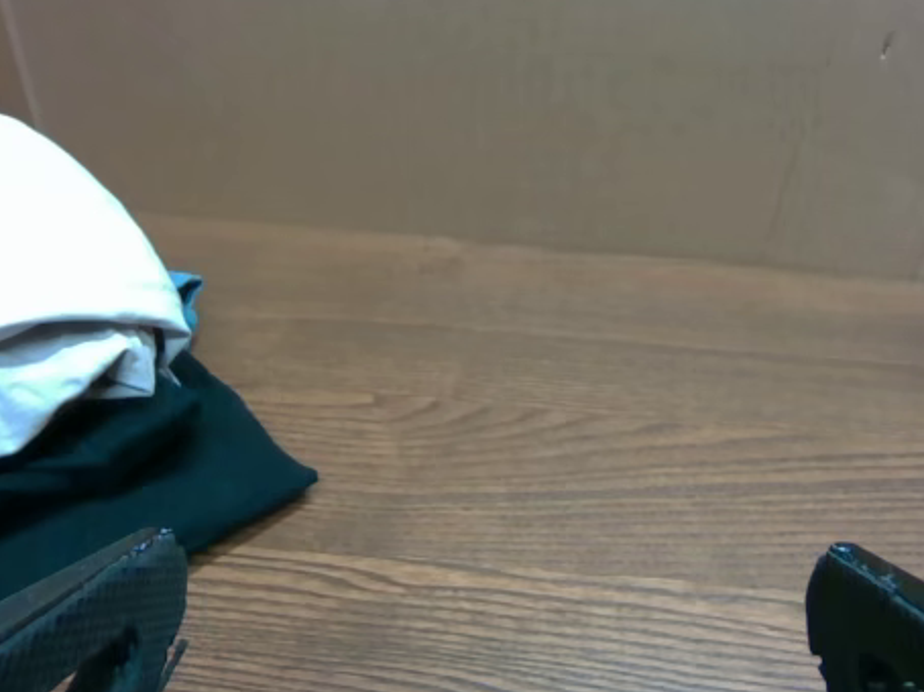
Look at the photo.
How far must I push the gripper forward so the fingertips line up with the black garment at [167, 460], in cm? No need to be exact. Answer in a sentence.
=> In the gripper's forward direction, the gap from the tips to the black garment at [167, 460] measures 17 centimetres.
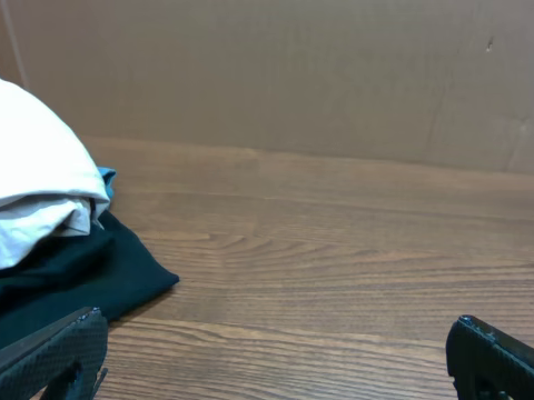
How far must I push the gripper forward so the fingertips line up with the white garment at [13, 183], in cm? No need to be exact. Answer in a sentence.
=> In the gripper's forward direction, the gap from the tips to the white garment at [13, 183] measures 15 centimetres.
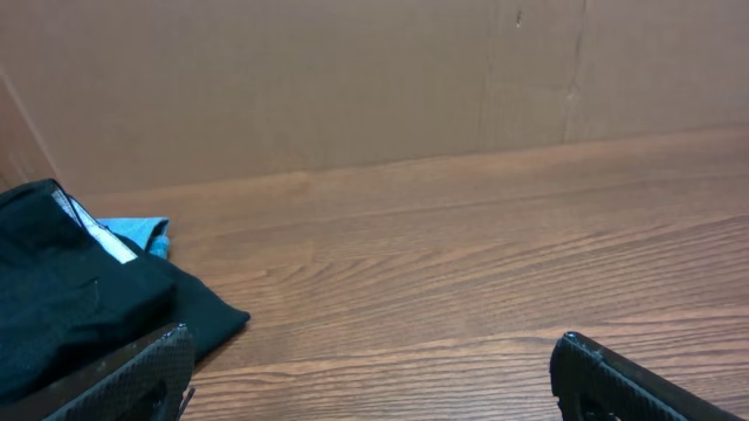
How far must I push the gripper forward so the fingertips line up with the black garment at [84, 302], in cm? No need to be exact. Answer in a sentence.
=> In the gripper's forward direction, the gap from the tips to the black garment at [84, 302] measures 14 centimetres.
